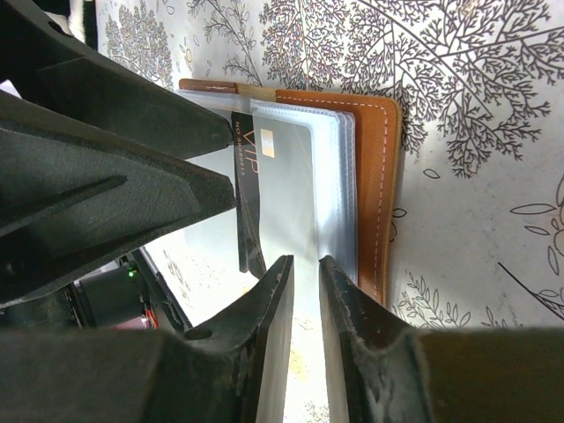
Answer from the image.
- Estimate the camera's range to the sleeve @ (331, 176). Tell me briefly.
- About 13.1 cm from the camera.
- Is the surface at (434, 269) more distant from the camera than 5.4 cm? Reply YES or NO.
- YES
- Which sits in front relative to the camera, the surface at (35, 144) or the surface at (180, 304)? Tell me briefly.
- It's the surface at (35, 144).
